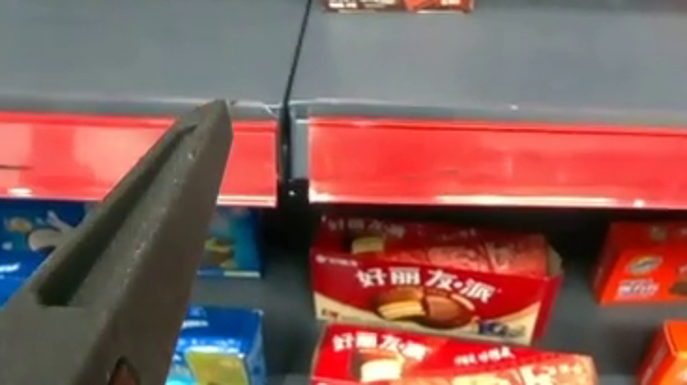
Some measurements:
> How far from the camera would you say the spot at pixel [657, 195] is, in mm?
Around 276 mm.
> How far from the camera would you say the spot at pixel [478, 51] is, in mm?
Around 306 mm.
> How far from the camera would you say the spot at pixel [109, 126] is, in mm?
Around 281 mm.
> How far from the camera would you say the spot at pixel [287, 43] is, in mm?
Around 318 mm.
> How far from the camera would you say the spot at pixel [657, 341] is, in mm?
Around 560 mm.
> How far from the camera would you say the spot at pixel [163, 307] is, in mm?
Around 96 mm.
